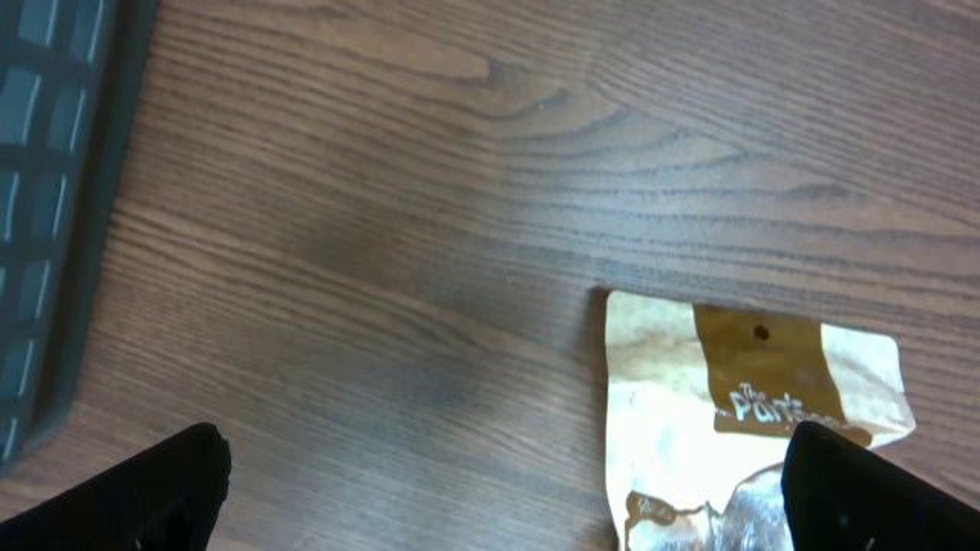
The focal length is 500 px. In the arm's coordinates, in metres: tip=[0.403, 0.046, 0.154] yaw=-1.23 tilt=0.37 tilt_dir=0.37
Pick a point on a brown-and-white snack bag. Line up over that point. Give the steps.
Brown-and-white snack bag: at (726, 374)
Going straight down, the gripper lands at: (493, 314)
Gap right in the picture ≈ 0.114 m
Gap up in the picture ≈ -0.025 m
Picture right, in the arm's axes = (cos(yaw), sin(yaw)) = (cos(-1.23), sin(-1.23)) = (0.334, -0.942)
Picture up, in the arm's axes = (-sin(yaw), cos(yaw)) = (0.942, 0.334)
Move = gap right · picture right + gap up · picture up = 0.114 · (0.334, -0.942) + (-0.025) · (0.942, 0.334) = (0.015, -0.116) m
Target = tip + move = (0.403, 0.046) + (0.015, -0.116) = (0.418, -0.070) m
Distance to move = √(0.015² + (-0.116)²) = 0.117 m
Lined up before the move (within 0.02 m)? 0.117 ≥ 0.02, so no
